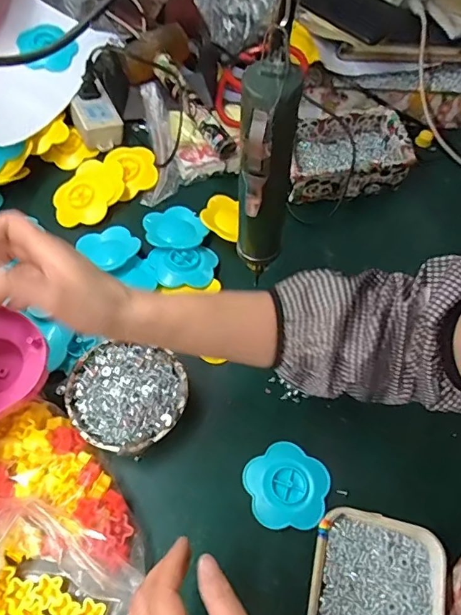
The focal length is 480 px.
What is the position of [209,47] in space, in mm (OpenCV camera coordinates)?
(-32, -348, 675)

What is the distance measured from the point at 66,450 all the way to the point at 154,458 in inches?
3.41

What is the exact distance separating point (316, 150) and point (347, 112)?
0.191 feet

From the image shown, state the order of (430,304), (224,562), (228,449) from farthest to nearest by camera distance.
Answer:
(228,449) > (224,562) > (430,304)

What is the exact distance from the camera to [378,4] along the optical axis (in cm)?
67.4

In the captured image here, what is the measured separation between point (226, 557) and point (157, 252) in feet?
1.09

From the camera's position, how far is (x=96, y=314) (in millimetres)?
336

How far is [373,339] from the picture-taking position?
14.47 inches

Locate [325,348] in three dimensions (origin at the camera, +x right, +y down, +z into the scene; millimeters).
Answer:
(70, 32, 365)

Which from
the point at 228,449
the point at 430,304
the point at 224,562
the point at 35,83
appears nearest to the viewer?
the point at 430,304

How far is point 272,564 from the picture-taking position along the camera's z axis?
416 millimetres

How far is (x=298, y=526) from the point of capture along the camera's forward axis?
0.43 metres

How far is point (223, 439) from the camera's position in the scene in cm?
47.7

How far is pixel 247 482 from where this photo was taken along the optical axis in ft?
1.48

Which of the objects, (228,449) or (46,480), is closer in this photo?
(46,480)

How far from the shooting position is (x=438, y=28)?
68.2 centimetres

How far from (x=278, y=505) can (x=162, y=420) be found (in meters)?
0.13

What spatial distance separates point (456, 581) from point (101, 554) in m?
0.31

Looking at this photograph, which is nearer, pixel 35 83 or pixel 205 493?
pixel 205 493

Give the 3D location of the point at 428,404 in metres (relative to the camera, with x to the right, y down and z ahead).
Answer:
(0.150, 0.076, 0.379)

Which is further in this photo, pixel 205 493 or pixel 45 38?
pixel 45 38

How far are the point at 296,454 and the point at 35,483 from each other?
0.25 meters

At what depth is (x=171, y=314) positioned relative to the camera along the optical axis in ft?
1.17
